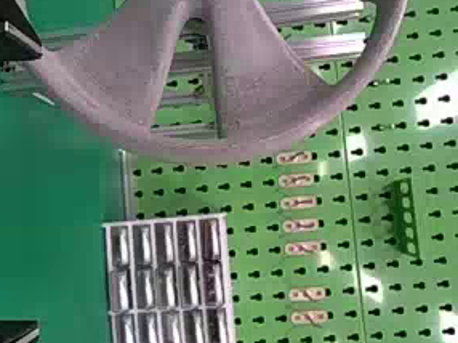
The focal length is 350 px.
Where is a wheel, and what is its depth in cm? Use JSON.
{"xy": [103, 76], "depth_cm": 24.4}
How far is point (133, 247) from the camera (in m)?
0.635
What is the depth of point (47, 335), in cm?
44.5
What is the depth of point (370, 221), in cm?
75.1
